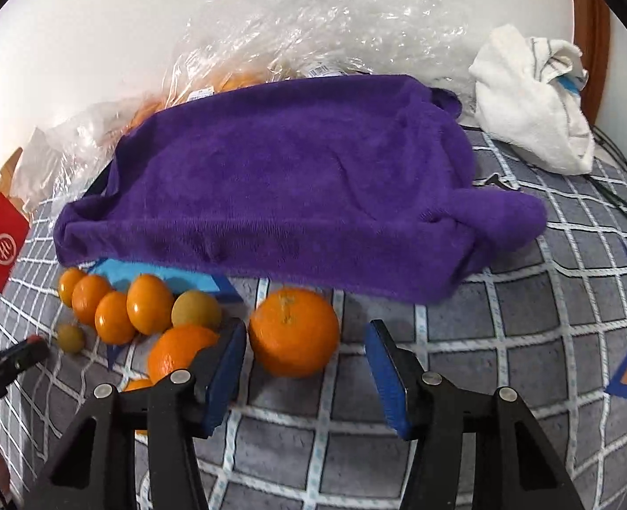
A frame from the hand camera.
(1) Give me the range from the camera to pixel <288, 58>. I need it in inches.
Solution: Around 11.3in
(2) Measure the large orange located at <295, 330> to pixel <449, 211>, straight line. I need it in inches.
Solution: Around 3.3in
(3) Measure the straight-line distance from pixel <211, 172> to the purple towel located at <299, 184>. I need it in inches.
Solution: Around 3.5in
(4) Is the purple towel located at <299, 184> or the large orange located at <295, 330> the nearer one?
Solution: The large orange
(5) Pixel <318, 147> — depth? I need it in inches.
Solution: Around 8.4in
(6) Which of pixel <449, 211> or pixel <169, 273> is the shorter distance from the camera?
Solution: Pixel <449, 211>
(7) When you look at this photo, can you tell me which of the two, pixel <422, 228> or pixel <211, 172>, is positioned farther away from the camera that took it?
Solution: Pixel <211, 172>
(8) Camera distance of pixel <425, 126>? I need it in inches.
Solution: Around 6.3in
